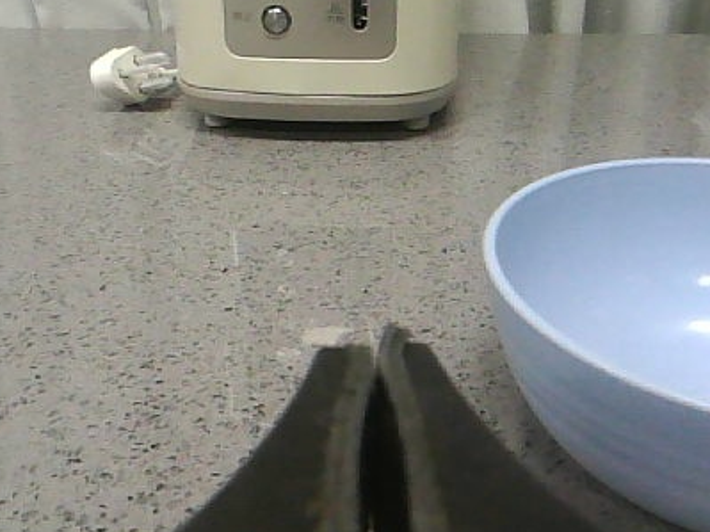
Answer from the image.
Compared with the point at x=582, y=171, is the white plug at x=130, y=75 farther from the camera?
[a] Yes
[b] No
Answer: a
From where this photo was taken, how far away is the point at x=16, y=205?
[a] 31.0 inches
[b] 3.5 inches
[c] 7.3 inches
[d] 15.1 inches
Answer: d
From where the camera is, is the point at x=374, y=411 the more distant one compared to the point at x=308, y=52?
[a] No
[b] Yes
Answer: a
For the log: distance between the white plug at x=130, y=75 and the point at x=330, y=98?
[a] 2.4 inches
[b] 1.2 inches
[c] 5.0 inches
[d] 10.1 inches
Answer: c
The point at x=429, y=278: more than 20 inches from the lens or not?
[a] No
[b] Yes
Answer: a
Estimate how far from the lens the point at x=557, y=477 is.
[a] 2.6 inches
[b] 9.1 inches
[c] 4.9 inches
Answer: b
At what distance from the camera does the point at x=330, y=98 appear?
[a] 30.5 inches
[b] 17.0 inches
Answer: b
